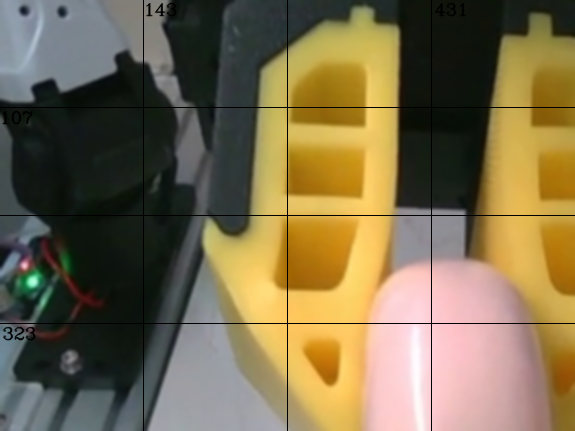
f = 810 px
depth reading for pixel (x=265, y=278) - 10.7 cm
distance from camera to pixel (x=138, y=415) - 45.7 cm
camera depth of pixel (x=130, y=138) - 46.2 cm
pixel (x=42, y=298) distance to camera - 53.1 cm
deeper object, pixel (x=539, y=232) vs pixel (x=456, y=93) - Pixel (x=456, y=93)
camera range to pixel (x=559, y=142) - 10.9 cm
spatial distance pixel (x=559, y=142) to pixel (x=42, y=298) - 46.8 cm
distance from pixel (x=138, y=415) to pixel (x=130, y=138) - 15.4 cm
